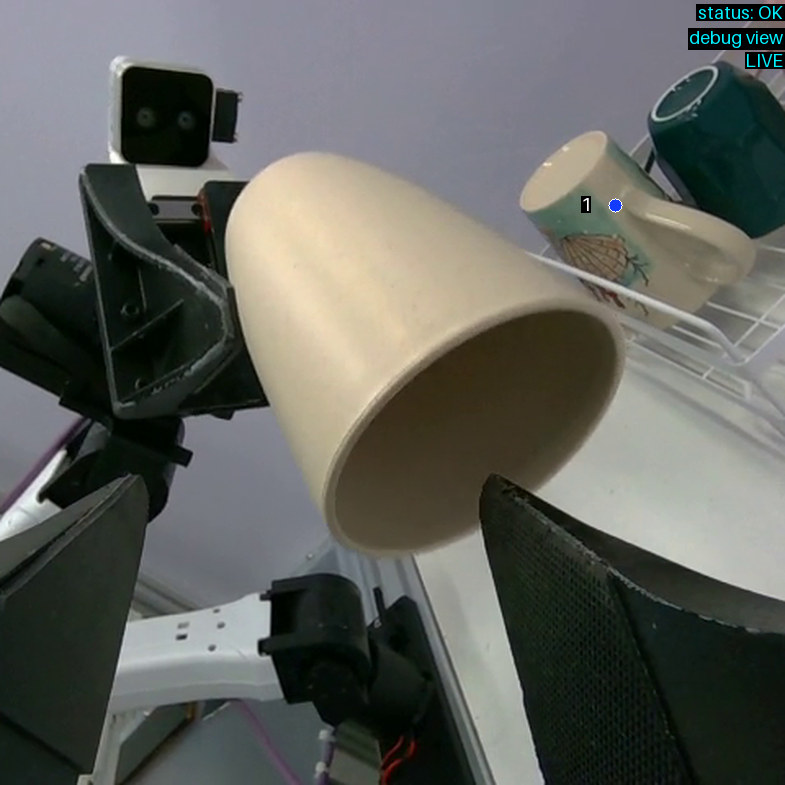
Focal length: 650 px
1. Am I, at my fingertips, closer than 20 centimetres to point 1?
no
